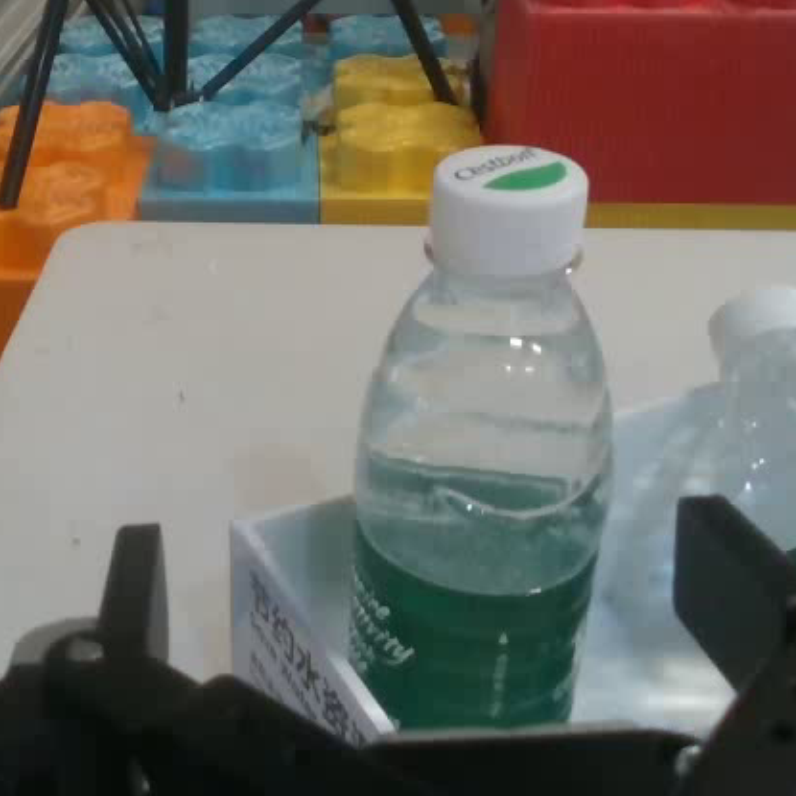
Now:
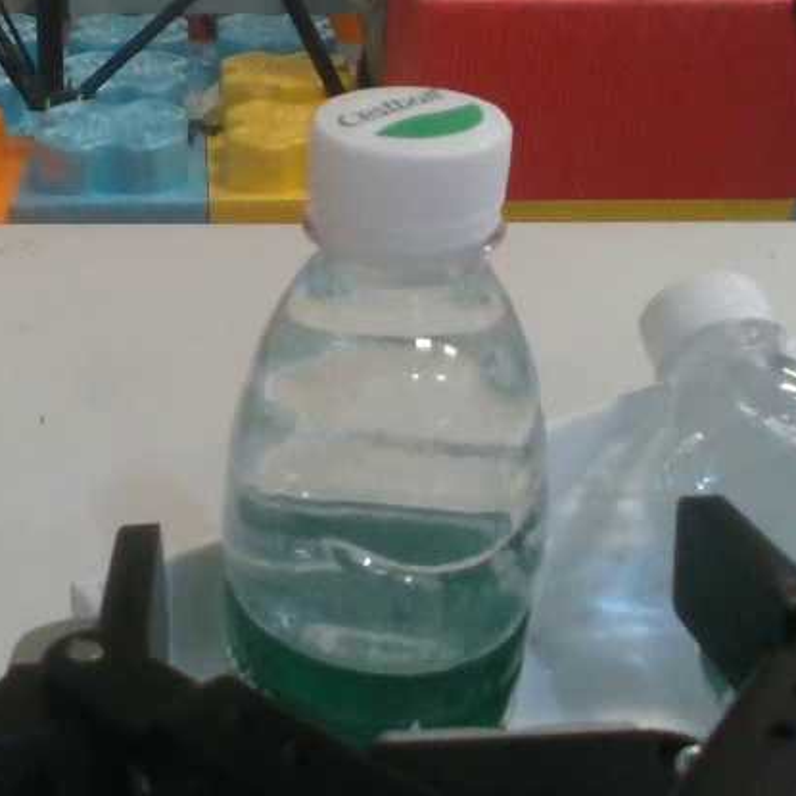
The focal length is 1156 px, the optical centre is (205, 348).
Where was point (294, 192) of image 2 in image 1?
[401, 192]
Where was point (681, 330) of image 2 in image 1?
[743, 335]
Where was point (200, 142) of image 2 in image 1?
[312, 142]
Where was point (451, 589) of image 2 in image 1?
[532, 531]
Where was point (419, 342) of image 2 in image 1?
[512, 341]
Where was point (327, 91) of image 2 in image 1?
[434, 94]
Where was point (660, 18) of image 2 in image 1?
[763, 30]
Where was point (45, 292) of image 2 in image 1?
[179, 284]
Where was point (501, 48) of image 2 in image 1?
[606, 58]
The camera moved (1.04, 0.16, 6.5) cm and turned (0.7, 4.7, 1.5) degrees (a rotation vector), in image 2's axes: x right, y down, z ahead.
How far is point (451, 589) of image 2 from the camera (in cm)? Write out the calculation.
Match in image 1: (532, 531)
Lens distortion: small
Corrected for the turn = (532, 531) rotated by (-0.7, -4.7, -1.5) degrees = (437, 535)
Shift in y = 535 - 589 = -54 px
Pixels from centre = 535 - 348 = 187 px
Depth = (focal length · move down - pixels from centre · move ahead) / shift = (1156 · 0.16 - 187 · 6.5) / (-54) = (184.96 - 1215.5) / (-54) = -1030.54 / (-54) = 19.1 cm
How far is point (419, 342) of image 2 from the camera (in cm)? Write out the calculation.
Match in image 1: (512, 341)
Lens distortion: small
Corrected for the turn = (512, 341) rotated by (-0.7, -4.7, -1.5) degrees = (412, 348)
Shift in x = 412 - 419 = -7 px, too small to triangulate
Estimated depth ≈ 18.8 cm
